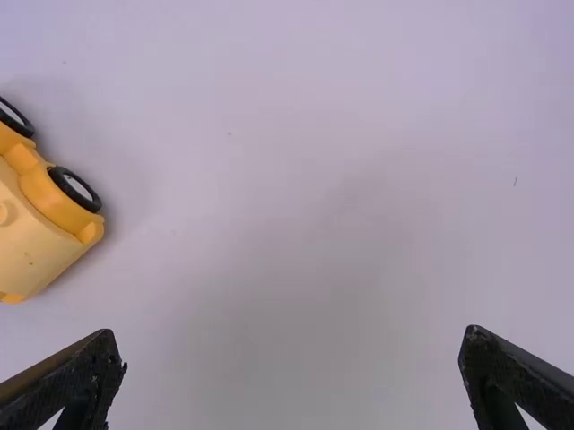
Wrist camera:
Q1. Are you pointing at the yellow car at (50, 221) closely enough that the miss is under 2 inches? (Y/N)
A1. N

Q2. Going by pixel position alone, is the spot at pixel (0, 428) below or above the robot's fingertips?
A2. The spot at pixel (0, 428) appears below the robot's fingertips in the photo.

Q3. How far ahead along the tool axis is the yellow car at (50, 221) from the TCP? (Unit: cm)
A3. Something like 5.7 centimetres.

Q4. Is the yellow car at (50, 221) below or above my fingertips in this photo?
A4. In the photo, the yellow car at (50, 221) is above the fingertips.

